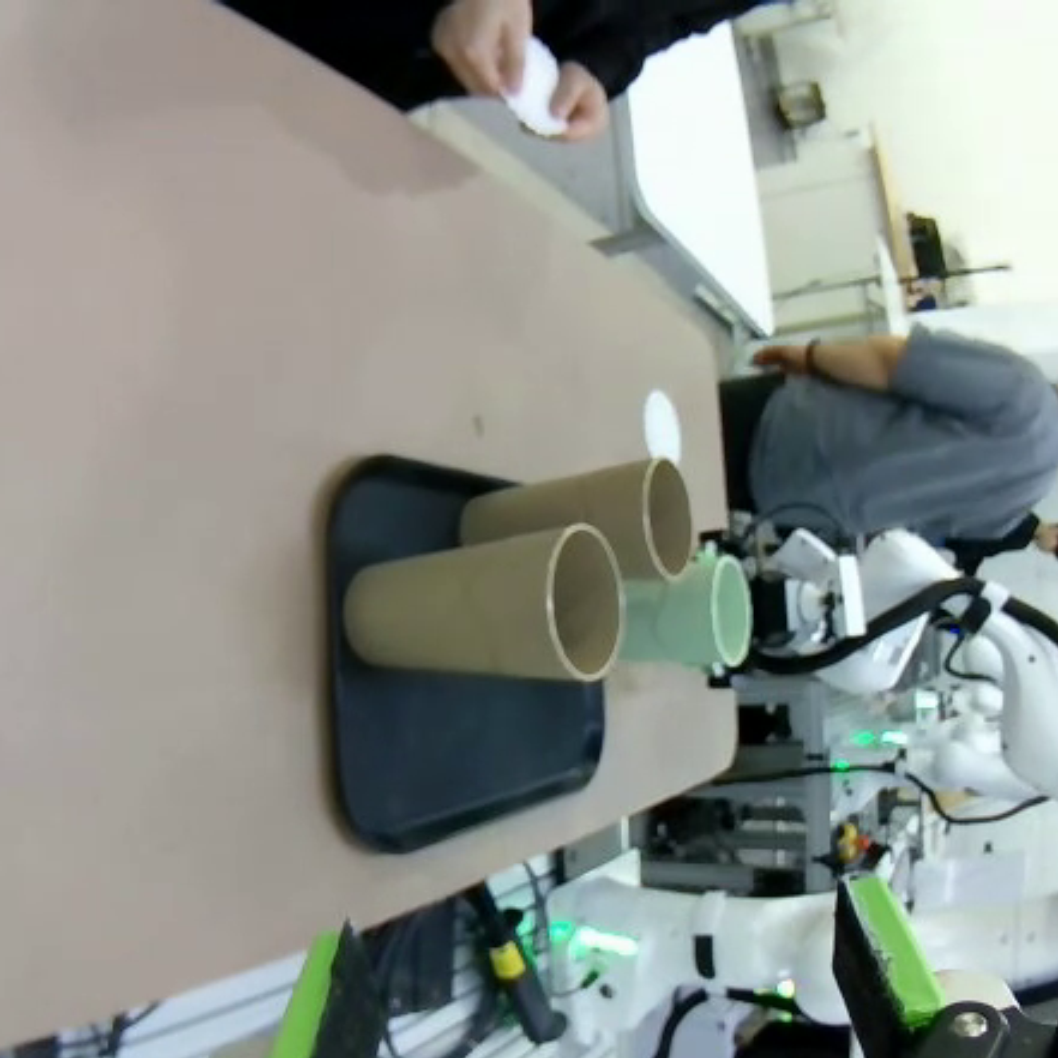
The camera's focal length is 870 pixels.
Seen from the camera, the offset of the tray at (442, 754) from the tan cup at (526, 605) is 2.6 inches left, 4.3 inches down and 6.3 inches forward.
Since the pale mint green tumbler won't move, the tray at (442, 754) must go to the right in the image to meet it.
